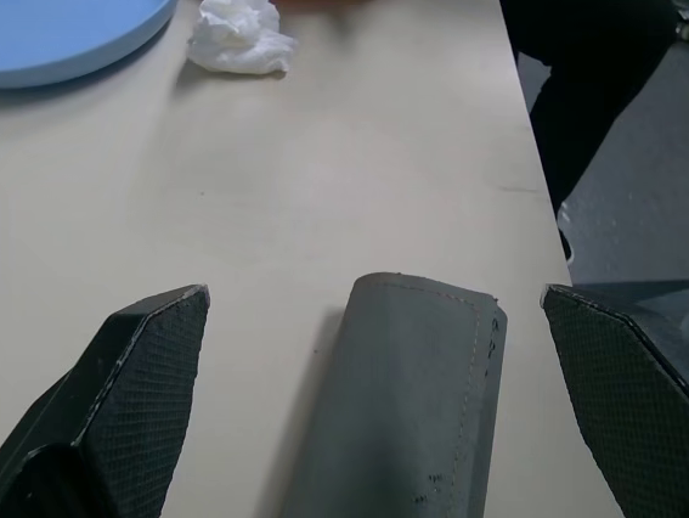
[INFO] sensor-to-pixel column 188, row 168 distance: 25.4 cm.
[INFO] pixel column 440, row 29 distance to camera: 32.2 cm.
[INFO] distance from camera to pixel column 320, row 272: 21.5 cm.
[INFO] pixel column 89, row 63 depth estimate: 28.1 cm.
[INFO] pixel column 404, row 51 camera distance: 30.8 cm.
